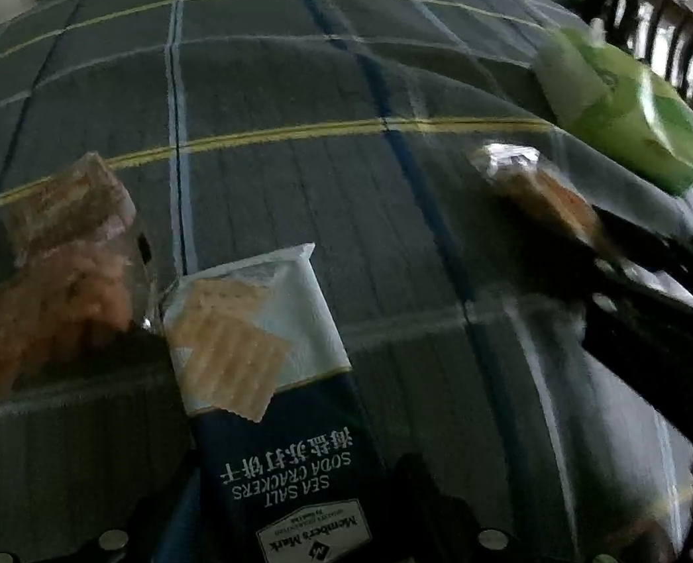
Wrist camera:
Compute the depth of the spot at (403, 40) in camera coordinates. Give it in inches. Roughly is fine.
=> 10in
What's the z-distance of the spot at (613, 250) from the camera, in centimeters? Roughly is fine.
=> 17cm
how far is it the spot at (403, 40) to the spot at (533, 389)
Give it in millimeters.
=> 253mm
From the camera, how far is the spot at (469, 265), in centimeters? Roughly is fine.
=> 17cm
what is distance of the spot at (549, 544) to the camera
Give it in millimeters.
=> 118mm
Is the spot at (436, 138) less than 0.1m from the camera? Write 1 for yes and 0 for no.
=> 0
